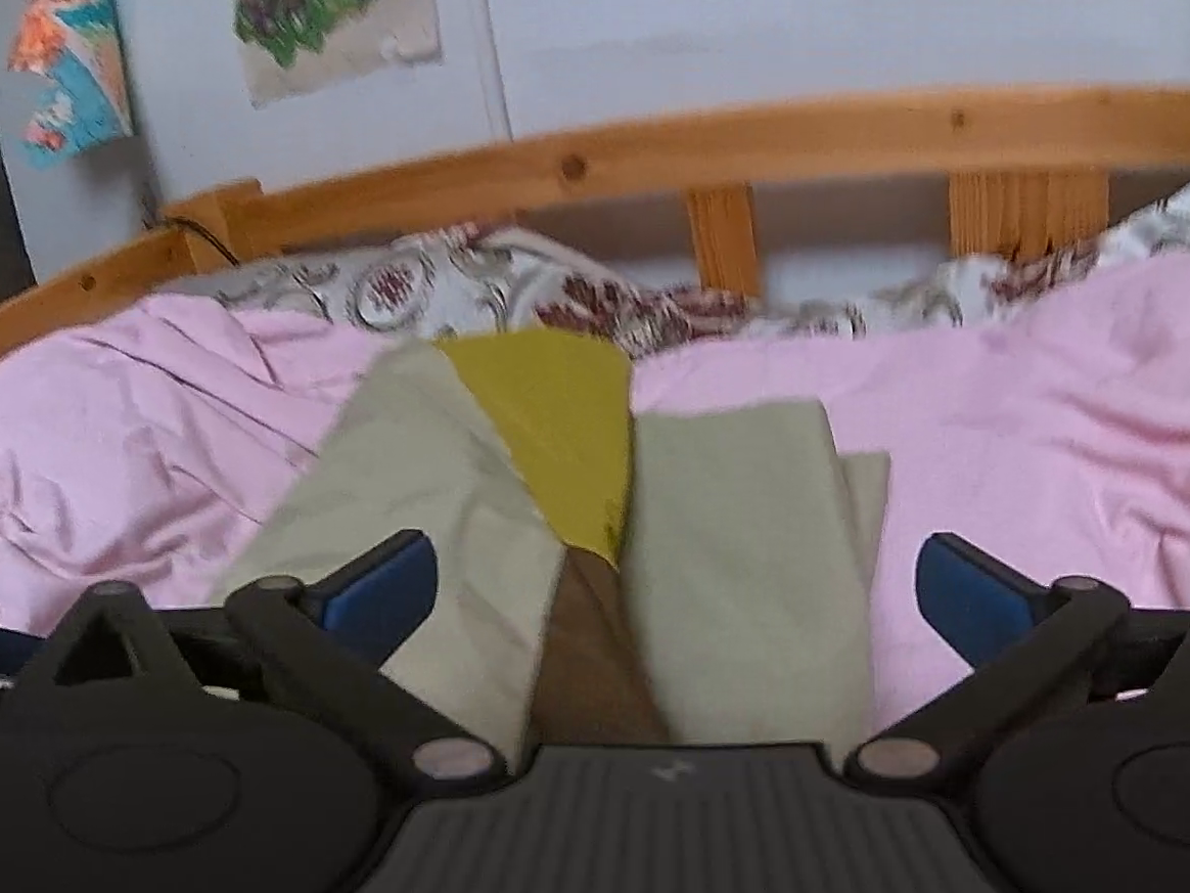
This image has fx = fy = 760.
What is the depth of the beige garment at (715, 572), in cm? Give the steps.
Real span ~ 9.0 cm
Edges: (624, 566), (869, 584)
Span in pixels = sqrt((869 - 624)**2 + (584 - 566)**2) = 246 px
Distance = focal length * real span / span in pixels = 760 * 9.0 / 246 = 27.8 cm
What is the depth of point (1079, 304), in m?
0.39
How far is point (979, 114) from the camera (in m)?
0.47
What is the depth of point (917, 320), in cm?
47.7
